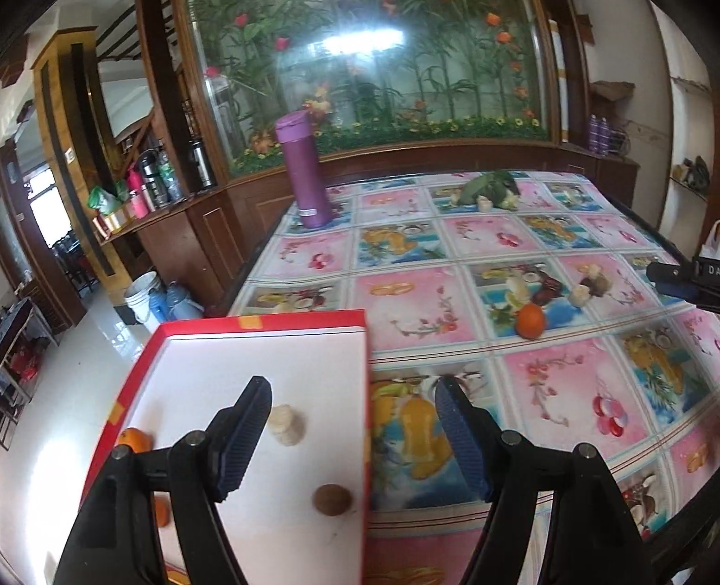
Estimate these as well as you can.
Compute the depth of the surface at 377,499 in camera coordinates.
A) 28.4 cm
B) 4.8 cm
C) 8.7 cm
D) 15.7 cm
D

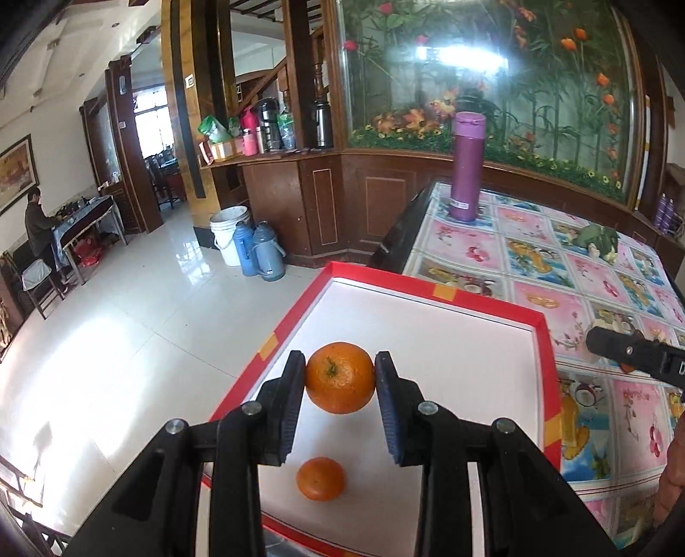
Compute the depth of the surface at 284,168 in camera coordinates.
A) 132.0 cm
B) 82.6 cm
A

